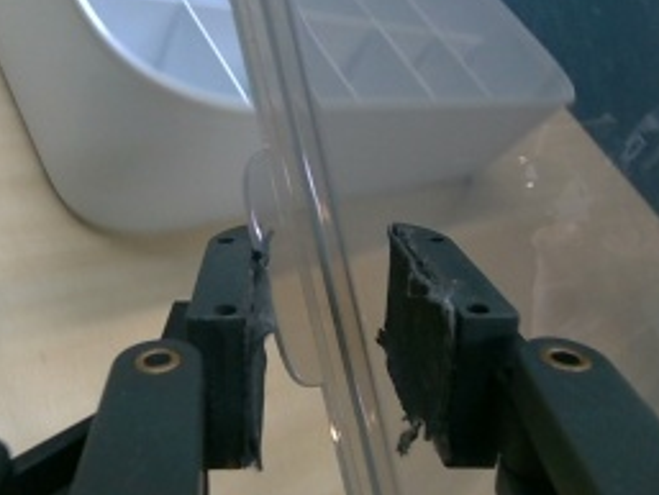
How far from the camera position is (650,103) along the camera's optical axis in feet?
0.935

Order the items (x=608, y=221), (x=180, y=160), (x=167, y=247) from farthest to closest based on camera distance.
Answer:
(x=608, y=221)
(x=167, y=247)
(x=180, y=160)

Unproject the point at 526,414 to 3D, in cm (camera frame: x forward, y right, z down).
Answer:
(6.9, 2.3, 2.0)

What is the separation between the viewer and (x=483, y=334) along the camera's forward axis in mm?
76

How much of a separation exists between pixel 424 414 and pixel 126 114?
116 mm

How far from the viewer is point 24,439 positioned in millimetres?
149

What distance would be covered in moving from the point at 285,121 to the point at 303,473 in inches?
5.73

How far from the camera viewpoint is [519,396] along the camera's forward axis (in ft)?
0.234

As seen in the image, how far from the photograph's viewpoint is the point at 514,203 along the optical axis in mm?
224

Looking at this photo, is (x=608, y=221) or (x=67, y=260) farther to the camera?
(x=608, y=221)

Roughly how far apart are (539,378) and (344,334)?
31 mm

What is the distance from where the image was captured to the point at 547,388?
0.067 m

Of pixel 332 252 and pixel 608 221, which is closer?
pixel 332 252

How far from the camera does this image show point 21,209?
18.5 centimetres

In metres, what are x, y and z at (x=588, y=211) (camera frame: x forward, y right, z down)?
(0.257, 0.114, -0.016)

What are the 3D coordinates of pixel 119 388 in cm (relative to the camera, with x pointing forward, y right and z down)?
(6.3, -2.4, 1.6)

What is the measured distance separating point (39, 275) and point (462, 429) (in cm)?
15.2

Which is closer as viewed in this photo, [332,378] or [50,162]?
[332,378]

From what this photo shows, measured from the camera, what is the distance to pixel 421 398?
3.42 inches

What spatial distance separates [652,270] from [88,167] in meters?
0.255

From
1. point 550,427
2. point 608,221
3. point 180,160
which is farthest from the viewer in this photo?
point 608,221

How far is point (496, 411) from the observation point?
0.079 m
